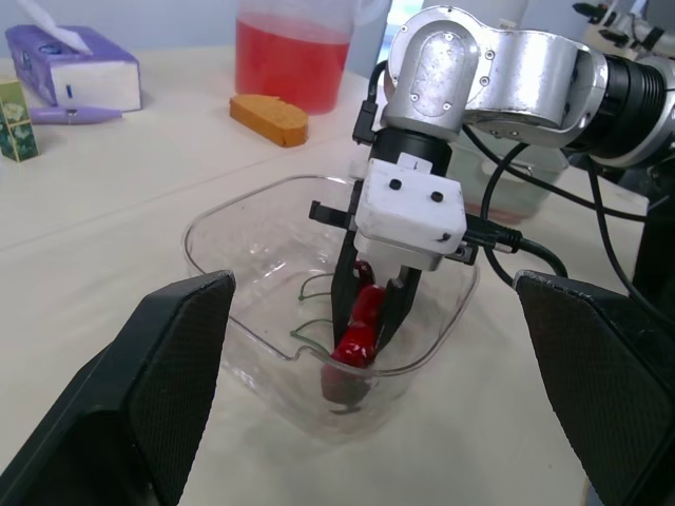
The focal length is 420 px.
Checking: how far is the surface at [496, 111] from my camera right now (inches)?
8.8 in

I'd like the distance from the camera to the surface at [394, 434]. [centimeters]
23.8 cm

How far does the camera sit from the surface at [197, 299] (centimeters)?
7.8 cm

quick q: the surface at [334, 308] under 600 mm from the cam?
yes

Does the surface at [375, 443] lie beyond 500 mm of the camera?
no

